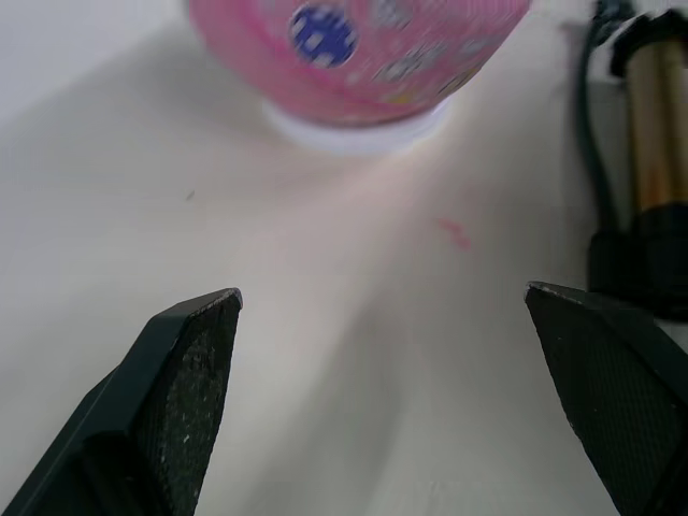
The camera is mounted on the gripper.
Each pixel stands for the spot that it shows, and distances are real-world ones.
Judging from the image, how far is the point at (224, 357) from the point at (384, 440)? 2.5 inches
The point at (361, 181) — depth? 7.8 inches
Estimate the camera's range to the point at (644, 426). 2.5 inches
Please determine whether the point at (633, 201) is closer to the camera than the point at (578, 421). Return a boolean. False
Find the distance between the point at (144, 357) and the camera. 2.5 inches
